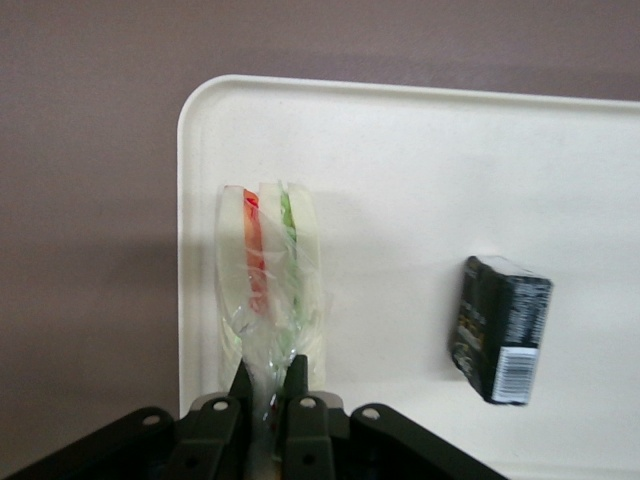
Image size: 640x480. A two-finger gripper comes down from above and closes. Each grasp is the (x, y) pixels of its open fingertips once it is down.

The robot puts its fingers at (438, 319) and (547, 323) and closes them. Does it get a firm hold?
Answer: Yes

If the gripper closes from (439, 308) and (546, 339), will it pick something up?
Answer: Yes

